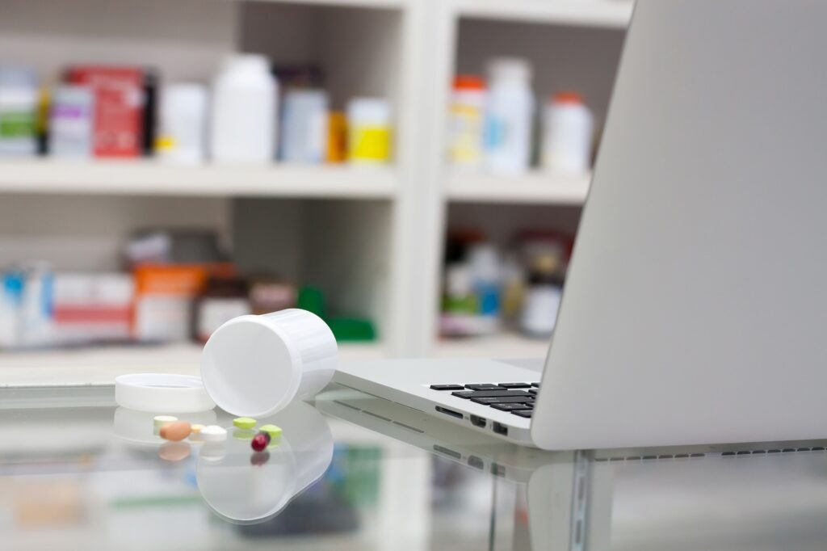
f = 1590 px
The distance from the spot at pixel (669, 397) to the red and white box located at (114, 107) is 1.11 meters.
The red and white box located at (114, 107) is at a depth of 1.71 meters.
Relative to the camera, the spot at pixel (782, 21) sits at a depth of 0.68 meters.
